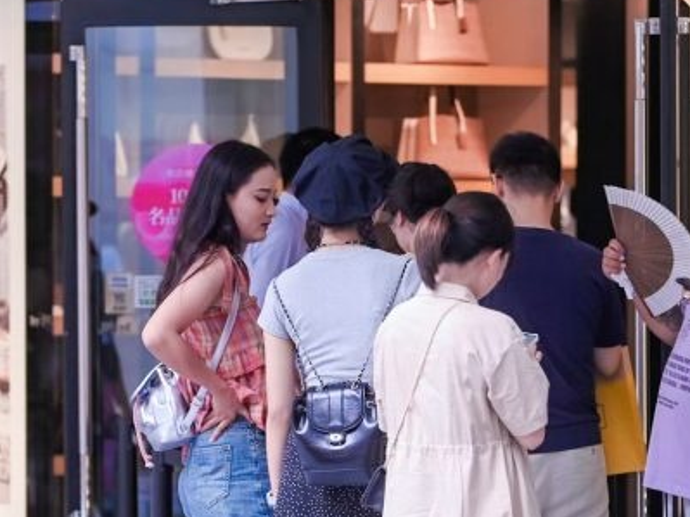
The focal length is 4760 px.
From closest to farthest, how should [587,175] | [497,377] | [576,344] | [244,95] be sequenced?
[497,377] → [576,344] → [244,95] → [587,175]

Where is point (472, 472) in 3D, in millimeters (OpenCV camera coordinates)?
(255, 427, 9477)

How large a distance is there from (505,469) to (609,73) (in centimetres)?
996

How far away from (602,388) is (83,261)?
2.82 meters

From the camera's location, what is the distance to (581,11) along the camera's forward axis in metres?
19.6

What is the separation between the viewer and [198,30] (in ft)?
48.5

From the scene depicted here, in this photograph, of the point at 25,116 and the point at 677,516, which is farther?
the point at 25,116

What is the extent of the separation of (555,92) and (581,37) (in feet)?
1.63

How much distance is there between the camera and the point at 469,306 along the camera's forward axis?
9494mm

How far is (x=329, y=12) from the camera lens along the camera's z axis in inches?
575

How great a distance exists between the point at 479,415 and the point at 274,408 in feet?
3.17

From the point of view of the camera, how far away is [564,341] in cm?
1177

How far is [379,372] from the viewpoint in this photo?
9571 millimetres

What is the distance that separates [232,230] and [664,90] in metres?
2.21

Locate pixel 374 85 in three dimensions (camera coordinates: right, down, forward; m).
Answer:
(0.12, -0.72, 19.76)

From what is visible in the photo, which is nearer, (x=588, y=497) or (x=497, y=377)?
(x=497, y=377)

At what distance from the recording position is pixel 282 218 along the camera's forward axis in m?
12.0

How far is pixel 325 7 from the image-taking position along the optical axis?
14.6 m

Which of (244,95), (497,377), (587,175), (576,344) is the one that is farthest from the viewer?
(587,175)

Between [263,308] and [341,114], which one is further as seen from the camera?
[341,114]

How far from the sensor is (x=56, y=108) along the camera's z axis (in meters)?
15.9

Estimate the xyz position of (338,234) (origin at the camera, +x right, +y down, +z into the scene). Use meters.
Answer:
(-0.01, -0.05, 10.33)

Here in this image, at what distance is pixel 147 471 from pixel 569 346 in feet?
10.8
